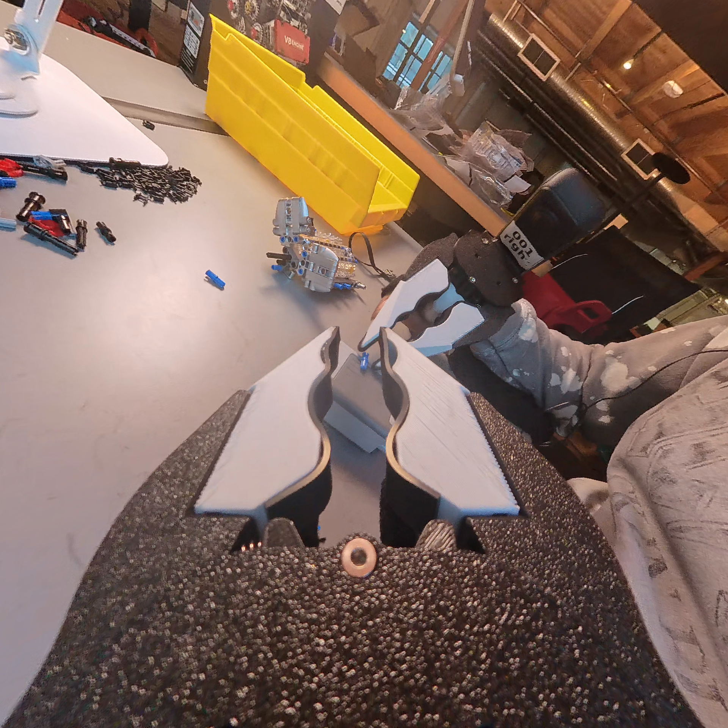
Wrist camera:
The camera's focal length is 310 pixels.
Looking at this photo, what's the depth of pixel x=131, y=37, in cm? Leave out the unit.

144.3

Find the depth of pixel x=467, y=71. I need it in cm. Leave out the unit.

93.2

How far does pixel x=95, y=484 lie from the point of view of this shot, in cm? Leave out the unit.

12.7

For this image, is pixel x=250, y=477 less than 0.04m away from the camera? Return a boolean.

false

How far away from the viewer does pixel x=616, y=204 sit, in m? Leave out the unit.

4.785

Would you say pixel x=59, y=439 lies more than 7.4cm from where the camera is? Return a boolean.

true

